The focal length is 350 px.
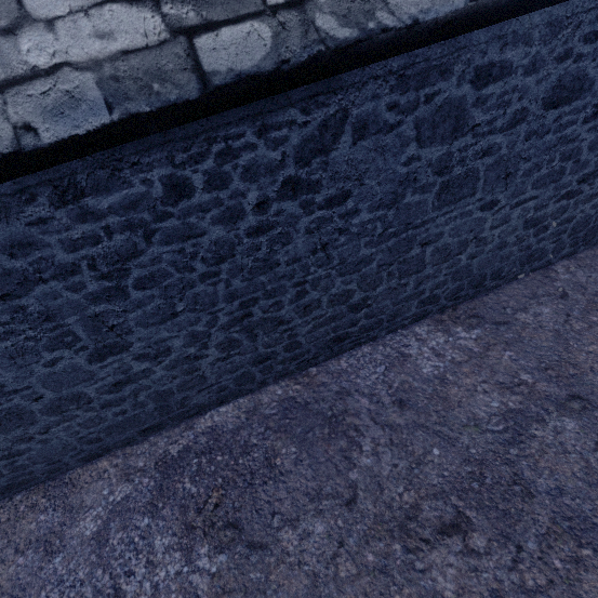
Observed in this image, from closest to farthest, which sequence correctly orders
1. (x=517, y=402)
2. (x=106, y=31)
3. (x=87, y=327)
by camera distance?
1. (x=106, y=31)
2. (x=87, y=327)
3. (x=517, y=402)

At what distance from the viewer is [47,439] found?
3322 millimetres

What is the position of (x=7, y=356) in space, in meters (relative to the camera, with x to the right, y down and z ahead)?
(-2.26, 0.45, 2.72)

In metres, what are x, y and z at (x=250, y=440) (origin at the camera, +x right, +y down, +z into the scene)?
(-0.49, 1.44, 3.46)

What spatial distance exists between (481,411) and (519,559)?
115cm

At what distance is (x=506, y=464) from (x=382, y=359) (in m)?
1.49

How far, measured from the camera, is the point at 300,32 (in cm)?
208

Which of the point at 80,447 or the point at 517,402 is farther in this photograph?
the point at 80,447

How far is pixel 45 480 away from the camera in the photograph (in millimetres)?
3634

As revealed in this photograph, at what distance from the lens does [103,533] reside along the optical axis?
309 centimetres

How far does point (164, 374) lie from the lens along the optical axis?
3337mm

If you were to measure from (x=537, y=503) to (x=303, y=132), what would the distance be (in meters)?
3.25

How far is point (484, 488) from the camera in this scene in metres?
2.68

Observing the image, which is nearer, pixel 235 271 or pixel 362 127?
pixel 362 127

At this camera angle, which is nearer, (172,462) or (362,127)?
(362,127)

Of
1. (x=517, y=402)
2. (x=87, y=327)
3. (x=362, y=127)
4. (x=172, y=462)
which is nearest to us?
(x=362, y=127)

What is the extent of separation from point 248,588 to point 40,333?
8.24 feet

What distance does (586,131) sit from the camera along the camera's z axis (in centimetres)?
331

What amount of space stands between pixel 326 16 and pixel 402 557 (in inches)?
144

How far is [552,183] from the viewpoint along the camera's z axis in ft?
11.7

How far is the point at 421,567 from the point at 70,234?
338 cm

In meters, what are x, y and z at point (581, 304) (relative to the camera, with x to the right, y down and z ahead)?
(3.16, 0.07, 3.80)

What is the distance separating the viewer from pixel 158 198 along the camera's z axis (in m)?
2.43
